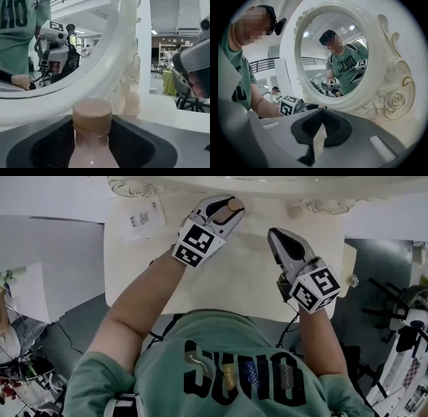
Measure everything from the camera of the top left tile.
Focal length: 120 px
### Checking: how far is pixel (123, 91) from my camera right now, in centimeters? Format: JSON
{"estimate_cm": 28.3}

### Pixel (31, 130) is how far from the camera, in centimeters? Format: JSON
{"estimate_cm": 7.2}

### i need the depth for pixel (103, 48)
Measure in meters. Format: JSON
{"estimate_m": 0.248}

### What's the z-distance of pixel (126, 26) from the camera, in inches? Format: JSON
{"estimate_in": 10.5}

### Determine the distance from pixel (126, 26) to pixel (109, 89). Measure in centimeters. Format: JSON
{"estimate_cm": 16.8}

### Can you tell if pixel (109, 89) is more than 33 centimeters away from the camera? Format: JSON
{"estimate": false}

